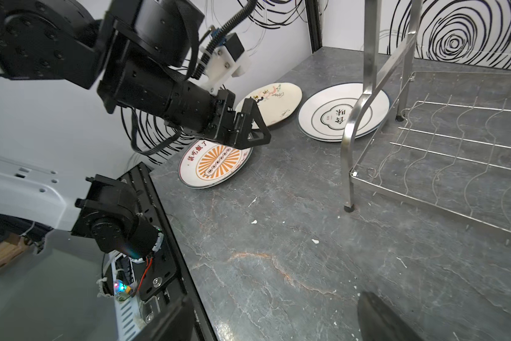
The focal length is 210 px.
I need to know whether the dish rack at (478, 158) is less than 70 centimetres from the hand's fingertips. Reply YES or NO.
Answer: YES
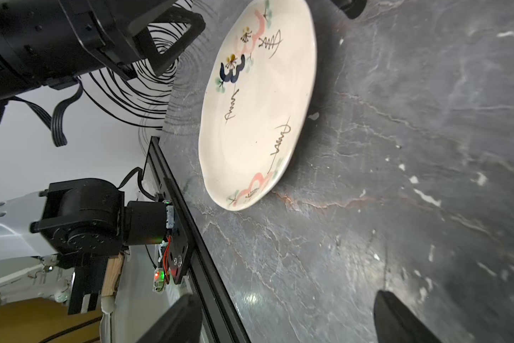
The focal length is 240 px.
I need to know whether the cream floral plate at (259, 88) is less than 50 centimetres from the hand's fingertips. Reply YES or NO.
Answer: YES
